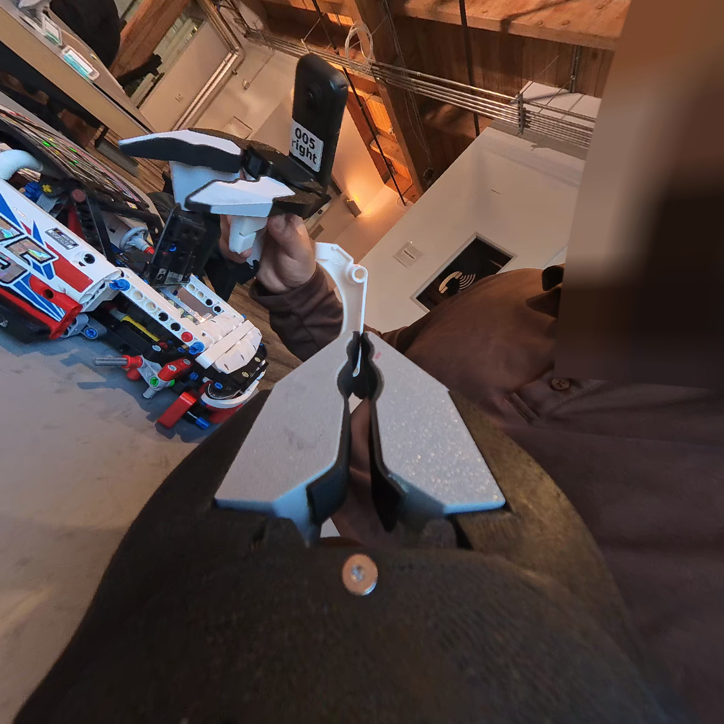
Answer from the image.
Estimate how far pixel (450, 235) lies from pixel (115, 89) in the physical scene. 279 centimeters
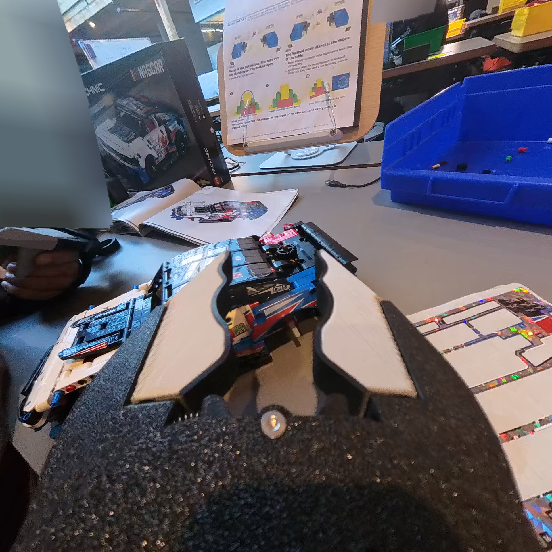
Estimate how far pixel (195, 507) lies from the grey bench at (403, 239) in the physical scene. 31 centimeters
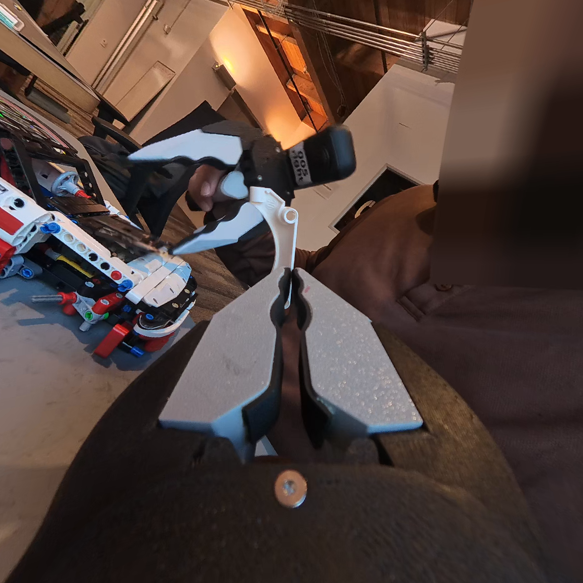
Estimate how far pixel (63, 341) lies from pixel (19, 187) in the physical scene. 9 centimeters
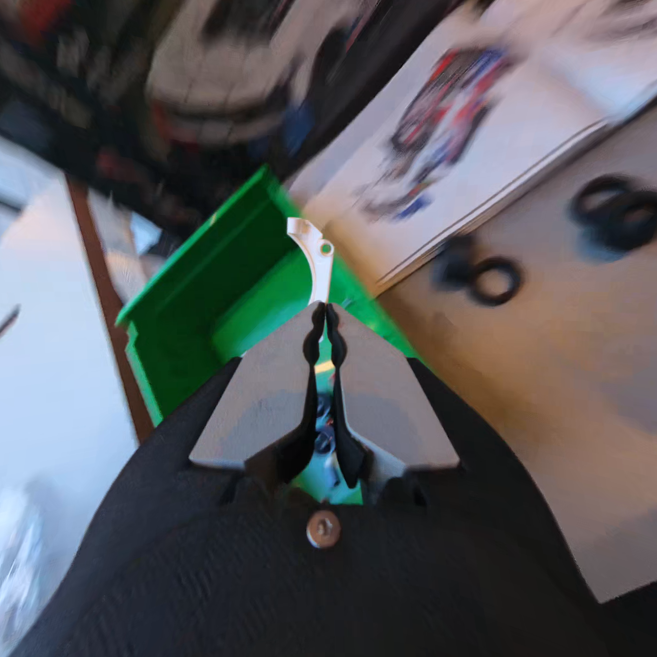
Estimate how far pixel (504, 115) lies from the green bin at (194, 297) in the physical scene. 36 centimeters
